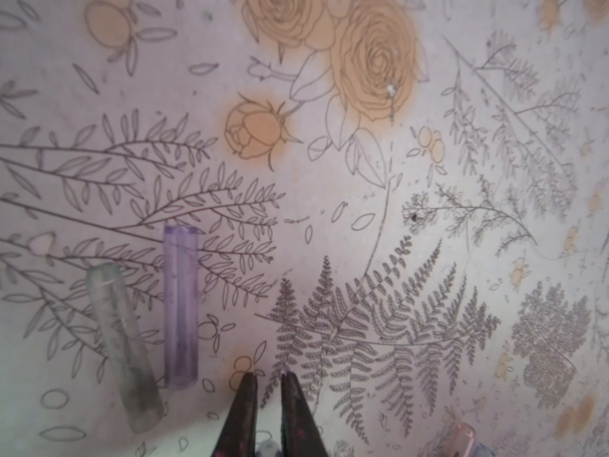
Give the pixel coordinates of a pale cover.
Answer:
[268,448]

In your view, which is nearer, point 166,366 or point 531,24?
point 166,366

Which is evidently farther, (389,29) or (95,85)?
(389,29)

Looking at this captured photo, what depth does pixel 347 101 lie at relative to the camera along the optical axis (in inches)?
3.76

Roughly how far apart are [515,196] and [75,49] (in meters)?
0.198

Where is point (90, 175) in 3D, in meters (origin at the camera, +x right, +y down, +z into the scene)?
(-0.055, -0.013, 0.059)

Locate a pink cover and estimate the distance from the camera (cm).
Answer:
(462, 435), 16.3 cm

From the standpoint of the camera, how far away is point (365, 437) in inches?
4.88

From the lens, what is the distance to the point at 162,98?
0.217 feet

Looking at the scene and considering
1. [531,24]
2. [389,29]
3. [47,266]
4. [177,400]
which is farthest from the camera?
[531,24]

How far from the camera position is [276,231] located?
0.288ft

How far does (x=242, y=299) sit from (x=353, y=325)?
0.052 meters

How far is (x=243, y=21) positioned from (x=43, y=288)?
8.8 centimetres

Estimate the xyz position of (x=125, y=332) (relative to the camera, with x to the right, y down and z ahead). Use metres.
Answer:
(-0.052, 0.028, 0.067)

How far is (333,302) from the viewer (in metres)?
0.104

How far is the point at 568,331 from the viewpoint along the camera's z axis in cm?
21.7

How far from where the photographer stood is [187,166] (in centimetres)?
7.1

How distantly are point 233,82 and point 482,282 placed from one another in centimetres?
15.7

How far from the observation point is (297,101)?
0.086m

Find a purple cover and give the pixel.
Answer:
(180, 309)

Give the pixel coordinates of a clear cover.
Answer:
(125,347)
